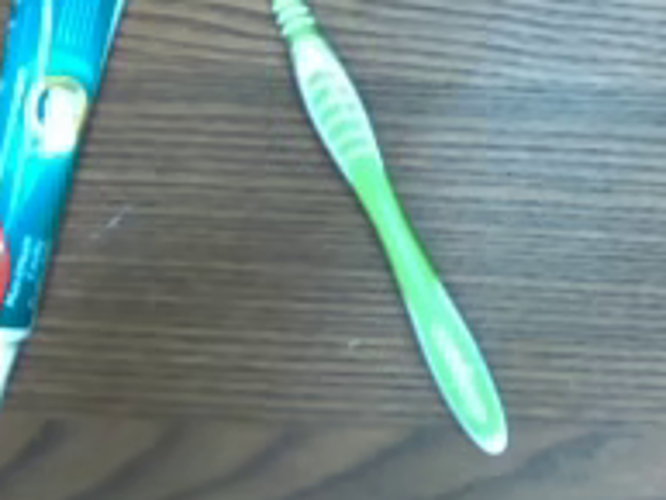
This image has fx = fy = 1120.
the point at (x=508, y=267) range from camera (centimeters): 29.5
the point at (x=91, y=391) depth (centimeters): 30.3
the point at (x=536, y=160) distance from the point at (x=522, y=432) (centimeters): 7.2
